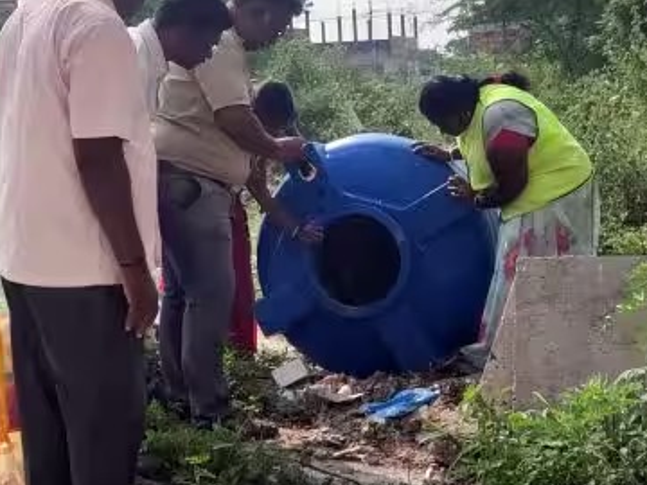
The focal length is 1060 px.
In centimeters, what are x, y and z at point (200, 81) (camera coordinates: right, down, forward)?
(-47, -61, 406)

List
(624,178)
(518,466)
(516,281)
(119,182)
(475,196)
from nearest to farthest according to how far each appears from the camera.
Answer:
(119,182), (518,466), (516,281), (475,196), (624,178)

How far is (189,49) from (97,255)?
134cm

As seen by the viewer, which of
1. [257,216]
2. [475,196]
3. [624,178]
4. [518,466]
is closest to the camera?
[518,466]

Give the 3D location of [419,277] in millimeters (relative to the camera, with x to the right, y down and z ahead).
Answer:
(452, 165, 4979)

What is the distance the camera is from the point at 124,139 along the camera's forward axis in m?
2.67

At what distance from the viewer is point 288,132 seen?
5.46 meters

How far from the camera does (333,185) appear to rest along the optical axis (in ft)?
16.7

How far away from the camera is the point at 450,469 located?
3681mm

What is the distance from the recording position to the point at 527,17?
22.3 meters

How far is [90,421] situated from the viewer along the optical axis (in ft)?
9.24

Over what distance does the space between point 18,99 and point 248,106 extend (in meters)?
1.46

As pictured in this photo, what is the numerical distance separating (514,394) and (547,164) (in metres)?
1.24

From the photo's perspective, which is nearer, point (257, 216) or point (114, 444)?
point (114, 444)

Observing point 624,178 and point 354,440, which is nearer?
point 354,440

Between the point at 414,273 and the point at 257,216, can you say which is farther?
the point at 257,216

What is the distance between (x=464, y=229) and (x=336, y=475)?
5.72ft

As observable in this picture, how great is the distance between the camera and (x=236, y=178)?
422 centimetres

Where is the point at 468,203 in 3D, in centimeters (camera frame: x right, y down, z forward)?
(69, -18, 505)

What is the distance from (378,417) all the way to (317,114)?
14.2 meters

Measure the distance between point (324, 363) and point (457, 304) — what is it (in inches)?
29.0

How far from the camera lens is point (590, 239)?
481 centimetres

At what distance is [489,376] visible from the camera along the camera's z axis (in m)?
4.01
